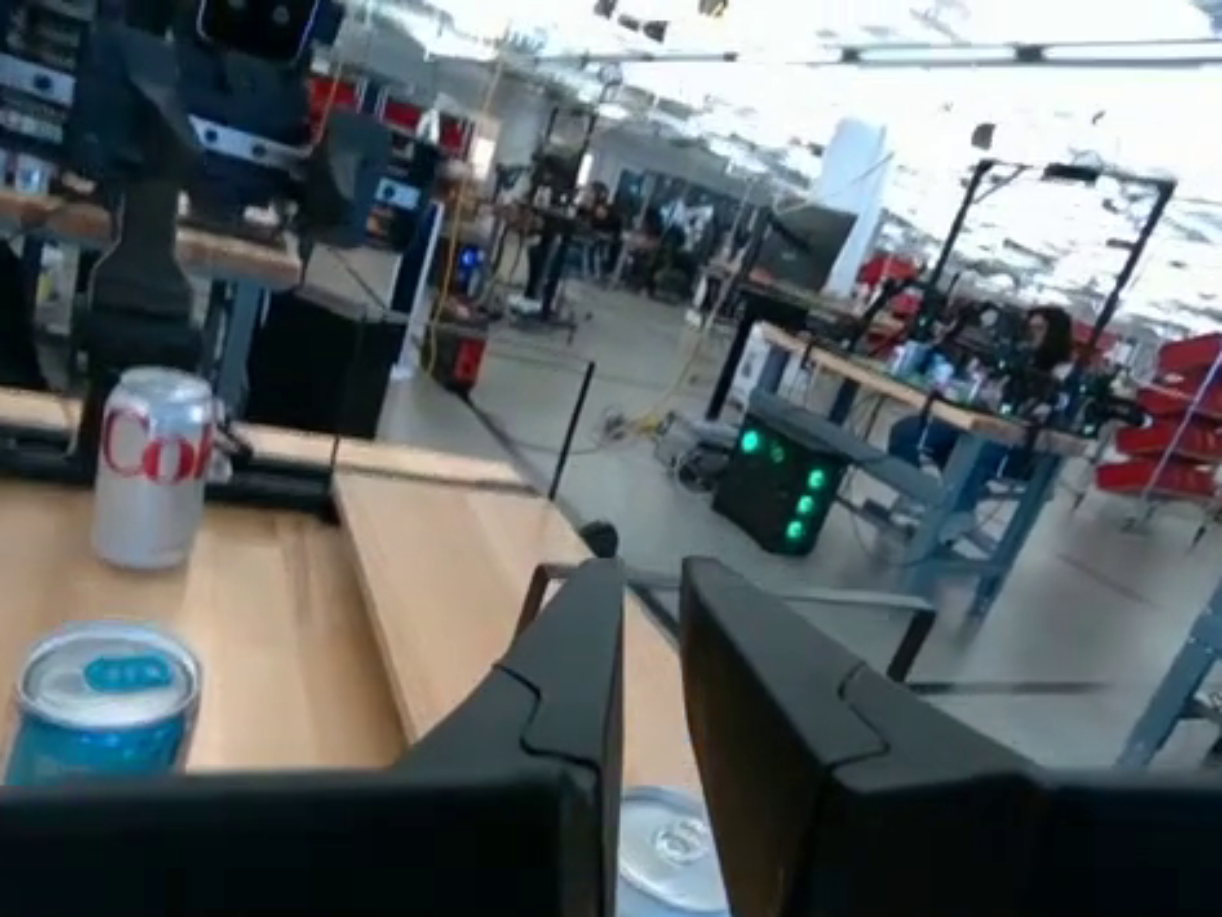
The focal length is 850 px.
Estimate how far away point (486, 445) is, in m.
3.521
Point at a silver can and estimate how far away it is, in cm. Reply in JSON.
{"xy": [158, 404], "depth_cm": 51.7}
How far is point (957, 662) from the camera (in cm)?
298.4
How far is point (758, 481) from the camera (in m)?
3.611
